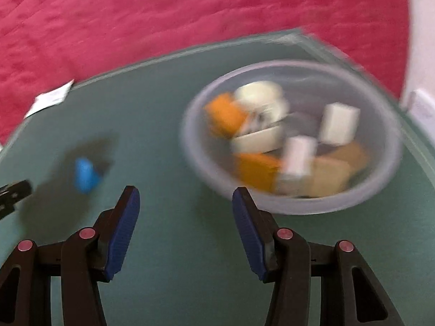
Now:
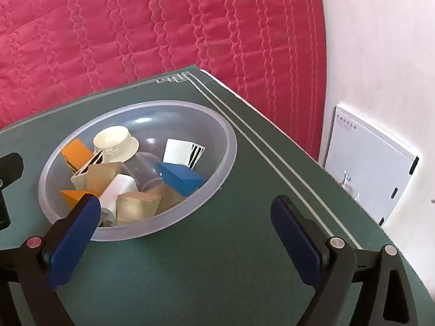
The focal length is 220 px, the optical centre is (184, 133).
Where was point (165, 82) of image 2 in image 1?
[271, 42]
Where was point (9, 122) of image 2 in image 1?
[91, 74]
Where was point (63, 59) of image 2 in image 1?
[159, 10]
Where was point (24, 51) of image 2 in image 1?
[109, 0]
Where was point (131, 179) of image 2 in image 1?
[308, 143]
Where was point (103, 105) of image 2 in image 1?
[212, 60]
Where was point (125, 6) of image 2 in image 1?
out of view
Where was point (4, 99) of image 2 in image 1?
[85, 51]
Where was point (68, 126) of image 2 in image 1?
[177, 79]
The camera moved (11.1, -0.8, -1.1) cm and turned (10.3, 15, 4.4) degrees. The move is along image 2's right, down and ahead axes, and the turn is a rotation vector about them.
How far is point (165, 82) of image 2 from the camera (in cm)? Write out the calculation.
Same point in image 1: (271, 42)
Lens distortion: too large to triangulate
Depth by eye: about 50.9 cm
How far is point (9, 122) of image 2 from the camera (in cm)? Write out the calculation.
Same point in image 1: (91, 74)
Lens distortion: too large to triangulate
Depth by eye: about 49.9 cm
